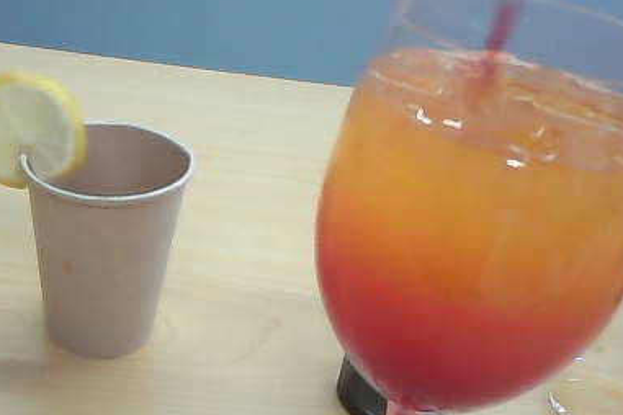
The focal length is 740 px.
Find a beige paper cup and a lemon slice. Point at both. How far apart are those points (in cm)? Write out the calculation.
Beige paper cup: at (103, 219), depth: about 30.1 cm
Lemon slice: at (20, 113), depth: about 31.8 cm
Gap in the image plane: about 6.0 cm
Depth gap = 31.8 - 30.1 = 1.7 cm
Straight-line distance = sqrt(gap in the image plane^2 + depth gap^2) = sqrt(6.0^2 + 1.7^2) = 6.2 cm
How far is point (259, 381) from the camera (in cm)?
35.3
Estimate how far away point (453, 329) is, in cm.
16.6
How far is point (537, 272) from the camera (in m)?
0.152
